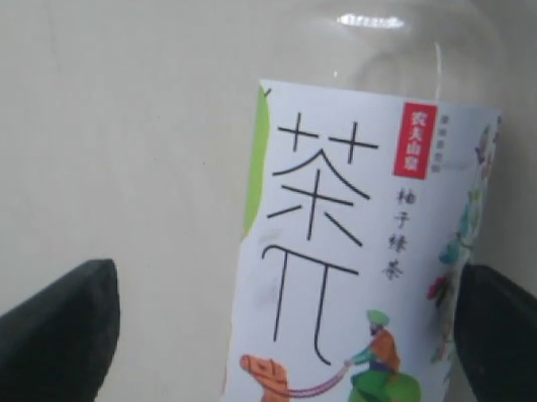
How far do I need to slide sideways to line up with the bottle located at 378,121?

right by 1.9 cm

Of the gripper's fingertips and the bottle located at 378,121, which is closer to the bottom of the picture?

the gripper's fingertips

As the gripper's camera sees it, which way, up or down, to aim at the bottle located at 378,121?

up

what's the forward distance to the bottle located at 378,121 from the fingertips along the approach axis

about 0.7 cm

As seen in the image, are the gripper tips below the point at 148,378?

no

